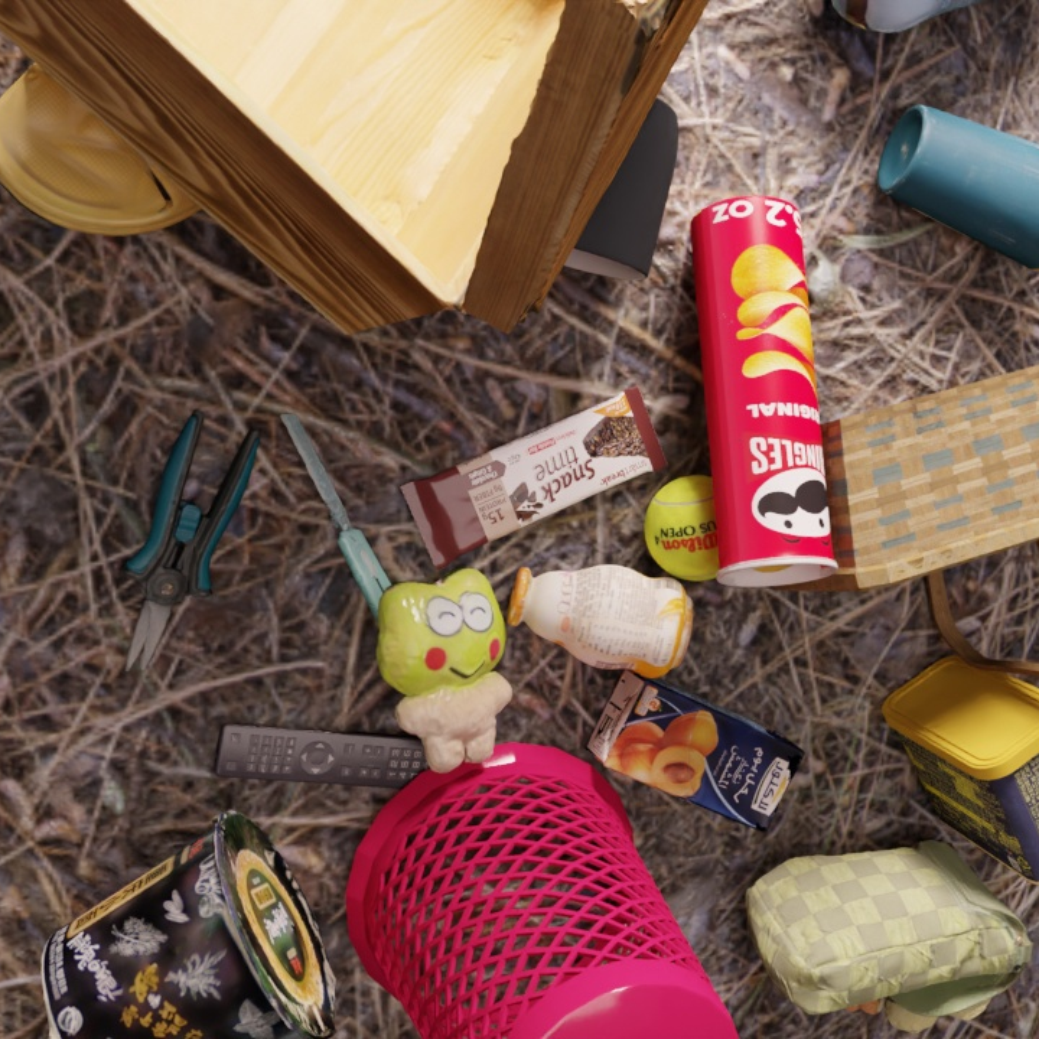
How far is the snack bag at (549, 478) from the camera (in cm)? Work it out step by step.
Edge pixels: (418, 529), (652, 425)
Real span across the view ~ 15.5 cm
Apparent span = sqrt((652 - 418)**2 + (529 - 425)**2) = 256 px
Focal length ~ 1320 px
Distance from the camera = focal length * real span / apparent span = 1320 * 15.5 / 256 = 79.9 cm
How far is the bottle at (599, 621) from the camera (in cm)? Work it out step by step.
Edge pixels: (510, 594), (690, 637)
Real span across the view ~ 11.2 cm
Apparent span = sqrt((690 - 510)**2 + (637 - 594)**2) = 185 px
Distance from the camera = focal length * real span / apparent span = 1320 * 11.2 / 185 = 79.9 cm
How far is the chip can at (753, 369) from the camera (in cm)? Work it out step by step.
Edge pixels: (746, 196), (778, 587)
Real span across the view ~ 23.1 cm
Apparent span = sqrt((778 - 746)**2 + (587 - 196)**2) = 392 px
Distance from the camera = focal length * real span / apparent span = 1320 * 23.1 / 392 = 77.8 cm
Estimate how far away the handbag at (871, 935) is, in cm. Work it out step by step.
Edge pixels: (753, 935), (1029, 937)
Real span across the view ~ 18.7 cm
Apparent span = sqrt((1029 - 753)**2 + (937 - 935)**2) = 276 px
Distance from the camera = focal length * real span / apparent span = 1320 * 18.7 / 276 = 89.4 cm
